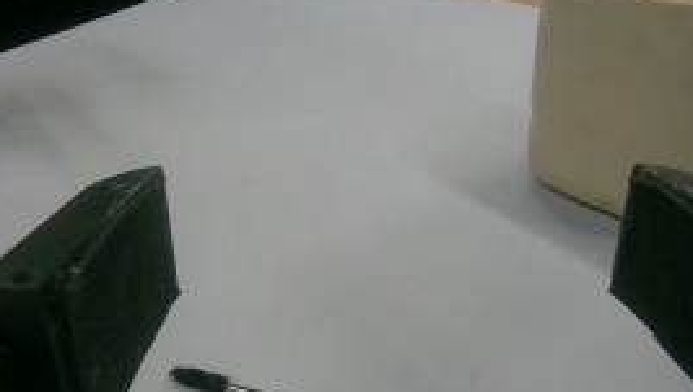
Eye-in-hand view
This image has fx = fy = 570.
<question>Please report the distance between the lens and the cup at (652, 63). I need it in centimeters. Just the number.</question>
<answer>20.9</answer>
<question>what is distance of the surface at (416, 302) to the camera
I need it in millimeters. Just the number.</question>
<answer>241</answer>
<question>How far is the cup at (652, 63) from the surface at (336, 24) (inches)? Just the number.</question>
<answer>12.7</answer>
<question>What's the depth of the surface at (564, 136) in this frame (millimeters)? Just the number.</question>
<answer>256</answer>
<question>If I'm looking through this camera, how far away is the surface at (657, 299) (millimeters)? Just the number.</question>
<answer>87</answer>
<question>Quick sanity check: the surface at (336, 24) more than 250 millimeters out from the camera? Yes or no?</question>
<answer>Yes</answer>
